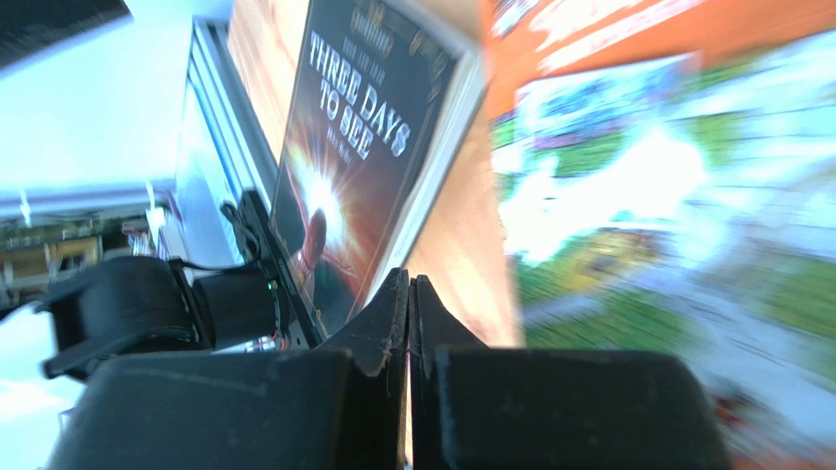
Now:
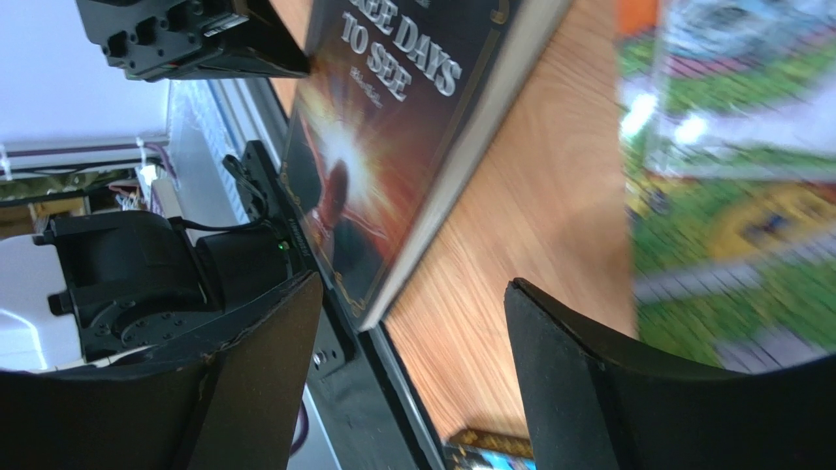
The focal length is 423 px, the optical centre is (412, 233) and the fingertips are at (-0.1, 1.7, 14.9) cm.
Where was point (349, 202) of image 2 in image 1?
[326, 245]
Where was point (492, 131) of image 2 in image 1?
[439, 185]
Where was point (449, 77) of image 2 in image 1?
[401, 138]
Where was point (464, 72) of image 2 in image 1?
[411, 135]
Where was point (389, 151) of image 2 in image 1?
[358, 201]
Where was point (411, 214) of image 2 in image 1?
[375, 256]
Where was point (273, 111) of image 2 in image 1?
[268, 162]
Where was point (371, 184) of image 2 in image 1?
[345, 229]
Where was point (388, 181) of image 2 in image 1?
[357, 227]
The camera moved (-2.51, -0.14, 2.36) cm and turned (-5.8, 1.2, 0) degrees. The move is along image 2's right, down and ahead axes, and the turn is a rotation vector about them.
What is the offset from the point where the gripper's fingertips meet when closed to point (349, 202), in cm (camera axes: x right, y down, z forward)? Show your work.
Same point in image 1: (326, 245)
Lens distortion: small
Corrected for the turn = (326, 245) rotated by (5.8, -1.2, 0) degrees = (317, 202)
Parallax in x = 317 - 349 = -32 px
Pixels from centre = 317 - 412 = -95 px
Depth = (focal length * move right - pixels from centre * move ahead) / parallax = (423 * (-2.51) - (-95) * 2.36) / (-32) = (-1061.73 - (-224.2)) / (-32) = -837.53 / (-32) = 26.2 cm
Right of the camera = (x - centre x) * depth / focal length = (349 - 412) * 26.2 / 423 = -3.9 cm
Down from the camera = (y - centre y) * depth / focal length = (202 - 233) * 26.2 / 423 = -1.9 cm
From the fingertips = (right, down, depth) - fingertips = (-3.9, -1.9, 26.2) - (-0.1, 1.7, 14.9) = (-3.8, -3.6, 11.3) cm
Would the fingertips close on that exact spot? no
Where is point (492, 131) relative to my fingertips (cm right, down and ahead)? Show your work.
Same point in image 1: (439, 185)
Lens distortion: small
Corrected for the turn = (439, 185) rotated by (5.8, -1.2, 0) degrees = (430, 141)
Parallax in x = 430 - 492 = -62 px
Pixels from centre = 430 - 412 = 18 px
Depth = (focal length * move right - pixels from centre * move ahead) / parallax = (423 * (-2.51) - 18 * 2.36) / (-62) = (-1061.73 - 42.48) / (-62) = -1104.21 / (-62) = 17.8 cm
Right of the camera = (x - centre x) * depth / focal length = (492 - 412) * 17.8 / 423 = 3.4 cm
Down from the camera = (y - centre y) * depth / focal length = (131 - 233) * 17.8 / 423 = -4.3 cm
From the fingertips = (right, down, depth) - fingertips = (3.4, -4.3, 17.8) - (-0.1, 1.7, 14.9) = (3.5, -6.0, 2.9) cm
Would the fingertips close on that exact spot? no
